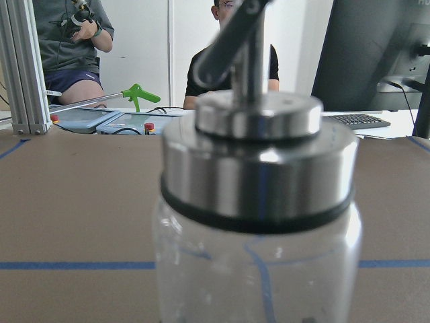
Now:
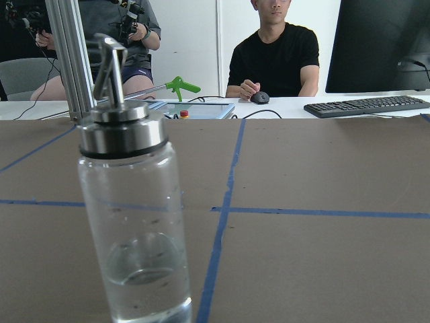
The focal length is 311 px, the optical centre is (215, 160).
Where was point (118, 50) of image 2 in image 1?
moved
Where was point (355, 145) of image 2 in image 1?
[362, 170]
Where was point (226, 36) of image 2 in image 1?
[178, 44]
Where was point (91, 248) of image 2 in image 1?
out of view
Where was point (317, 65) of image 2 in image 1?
[277, 79]
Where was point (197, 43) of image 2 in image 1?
[147, 49]
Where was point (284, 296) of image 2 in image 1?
out of view
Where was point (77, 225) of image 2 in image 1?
[56, 305]
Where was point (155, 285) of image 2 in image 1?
out of view
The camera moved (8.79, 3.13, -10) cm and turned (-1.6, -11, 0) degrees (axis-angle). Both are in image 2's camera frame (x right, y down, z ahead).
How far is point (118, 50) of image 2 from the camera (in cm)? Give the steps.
Match in image 1: it moved, so can't triangulate
Depth ~ 17.2 cm
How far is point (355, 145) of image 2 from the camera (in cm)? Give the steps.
Match in image 1: (362, 170)
Lens distortion: small
Without the rotation = (362, 170) rotated by (1.6, 11, 0) degrees = (443, 162)
Disparity in x = 443 - 355 = 88 px
Pixels from centre = 443 - 215 = 228 px
Depth = (focal length * move right - pixels from centre * move ahead) / disparity = (311 * 8.79 - 228 * (-10)) / 88 = (2733.69 - (-2280)) / 88 = 5013.69 / 88 = 57.0 cm
